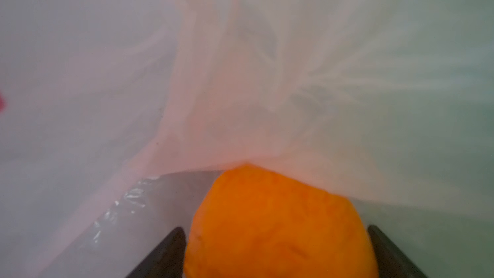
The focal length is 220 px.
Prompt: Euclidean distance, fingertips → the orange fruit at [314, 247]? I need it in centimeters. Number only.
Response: 2.6

